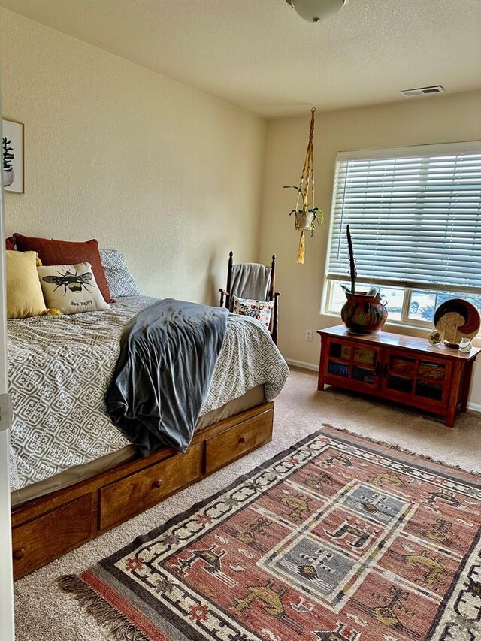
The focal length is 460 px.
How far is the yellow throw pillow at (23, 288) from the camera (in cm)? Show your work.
Edges: (24, 251), (27, 317)
Physical size ≈ 34.2 cm
Size in pixels = √((27 - 24)² + (317 - 251)²) = 66 px
Depth = focal length × physical size / size in pixels = 460 × 34.2 / 66 = 238.4 cm
